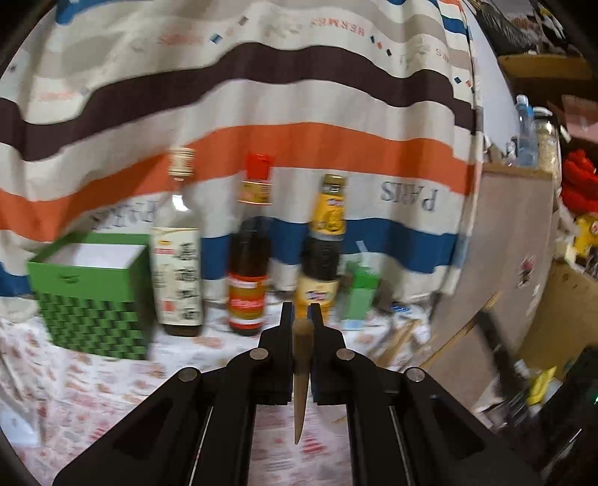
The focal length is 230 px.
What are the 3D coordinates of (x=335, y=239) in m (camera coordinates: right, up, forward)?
(0.053, 0.015, 0.314)

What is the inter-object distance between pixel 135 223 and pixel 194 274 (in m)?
0.15

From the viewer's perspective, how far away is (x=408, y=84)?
28.9 centimetres

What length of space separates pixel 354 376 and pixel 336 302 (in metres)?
0.35

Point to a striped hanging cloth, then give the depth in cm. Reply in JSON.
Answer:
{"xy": [262, 94], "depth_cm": 26.7}

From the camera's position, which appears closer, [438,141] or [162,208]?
[162,208]

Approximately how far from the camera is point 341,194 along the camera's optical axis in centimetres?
30.6

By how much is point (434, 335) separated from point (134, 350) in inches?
21.63

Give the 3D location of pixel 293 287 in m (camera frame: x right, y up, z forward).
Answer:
(-0.006, -0.060, 0.363)

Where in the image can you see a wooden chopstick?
(301, 374)

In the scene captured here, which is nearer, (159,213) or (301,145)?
(159,213)

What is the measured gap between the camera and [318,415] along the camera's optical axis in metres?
0.33

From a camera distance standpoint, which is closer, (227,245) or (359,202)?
(227,245)

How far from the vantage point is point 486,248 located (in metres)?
0.32

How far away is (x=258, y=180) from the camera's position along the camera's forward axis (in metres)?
0.28

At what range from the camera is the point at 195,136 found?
0.27m

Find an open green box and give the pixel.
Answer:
(93,295)

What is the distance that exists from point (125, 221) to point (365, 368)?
1.258ft

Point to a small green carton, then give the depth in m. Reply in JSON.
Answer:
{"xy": [357, 295], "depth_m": 0.360}

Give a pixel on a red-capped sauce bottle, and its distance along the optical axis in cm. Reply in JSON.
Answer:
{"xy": [249, 262], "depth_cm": 29.7}

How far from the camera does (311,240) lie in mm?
321

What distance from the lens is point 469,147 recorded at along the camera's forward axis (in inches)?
12.34

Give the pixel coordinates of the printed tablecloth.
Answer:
[93,396]
